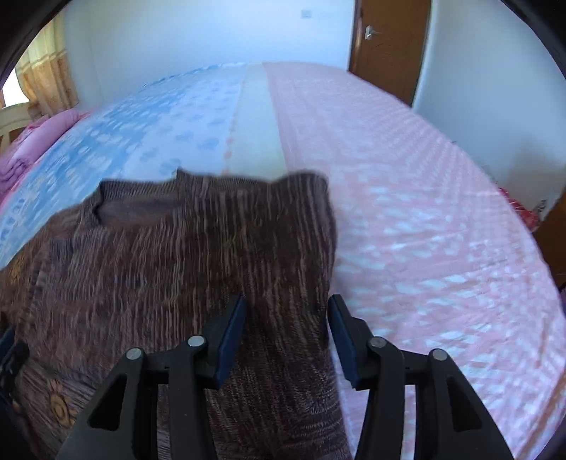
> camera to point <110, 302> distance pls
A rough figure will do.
approx. 10cm
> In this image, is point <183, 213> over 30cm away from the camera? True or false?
false
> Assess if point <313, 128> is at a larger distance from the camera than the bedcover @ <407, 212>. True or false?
true
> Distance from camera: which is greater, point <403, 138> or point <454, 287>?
point <403, 138>
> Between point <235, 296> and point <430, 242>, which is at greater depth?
point <430, 242>
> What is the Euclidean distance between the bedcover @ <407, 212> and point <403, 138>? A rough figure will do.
approx. 16cm
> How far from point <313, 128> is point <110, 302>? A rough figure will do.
approx. 27cm
